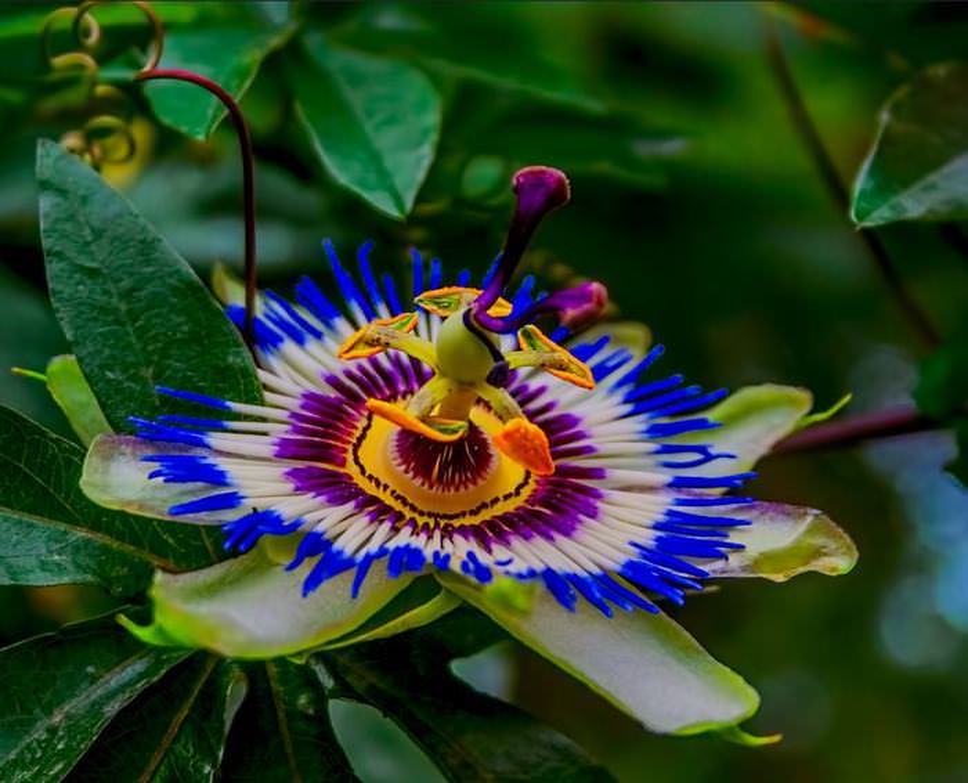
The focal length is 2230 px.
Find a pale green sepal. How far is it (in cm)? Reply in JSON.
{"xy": [628, 661], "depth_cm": 20.7}
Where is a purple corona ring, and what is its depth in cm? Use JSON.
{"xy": [466, 439], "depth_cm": 24.3}
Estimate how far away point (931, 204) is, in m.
0.25
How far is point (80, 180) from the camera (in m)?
0.22
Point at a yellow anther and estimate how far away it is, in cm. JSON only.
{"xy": [419, 425], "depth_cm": 22.5}
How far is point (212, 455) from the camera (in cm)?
22.1
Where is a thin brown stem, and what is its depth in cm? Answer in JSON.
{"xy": [838, 184], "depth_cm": 31.8}
